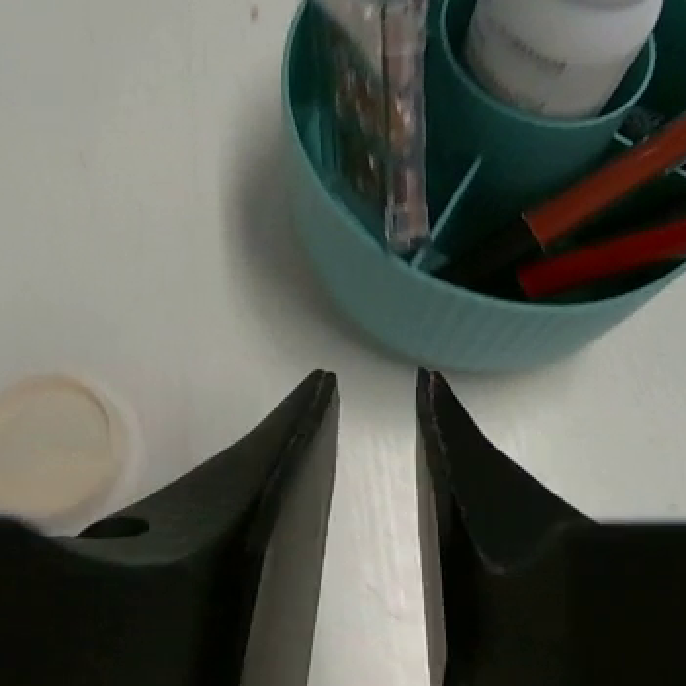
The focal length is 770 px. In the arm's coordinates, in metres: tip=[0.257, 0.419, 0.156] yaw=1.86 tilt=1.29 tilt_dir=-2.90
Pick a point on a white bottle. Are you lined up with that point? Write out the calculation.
White bottle: pixel (569, 0)
Spot straight below the gripper: (322, 496)
Offset right in the picture ≈ 0.040 m
Offset up in the picture ≈ 0.087 m
Picture right, in the arm's axes = (cos(yaw), sin(yaw)) = (cos(1.86), sin(1.86)) = (-0.285, 0.958)
Picture up, in the arm's axes = (-sin(yaw), cos(yaw)) = (-0.958, -0.285)
Move = offset right · picture right + offset up · picture up = 0.040 · (-0.285, 0.958) + 0.087 · (-0.958, -0.285) = (-0.095, 0.014) m
Target = tip + move = (0.257, 0.419) + (-0.095, 0.014) = (0.162, 0.433) m
Distance to move = √((-0.095)² + 0.014²) = 0.096 m
Lined up (within 0.02 m)? 0.096 ≥ 0.02, so no
